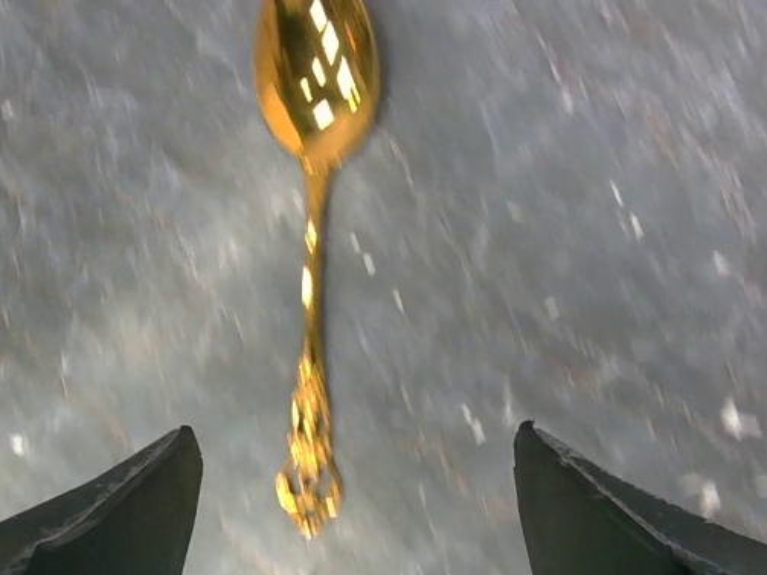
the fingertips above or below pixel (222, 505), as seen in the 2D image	Above
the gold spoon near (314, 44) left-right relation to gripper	Left
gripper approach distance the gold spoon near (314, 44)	9 centimetres
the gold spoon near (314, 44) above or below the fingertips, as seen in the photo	Above
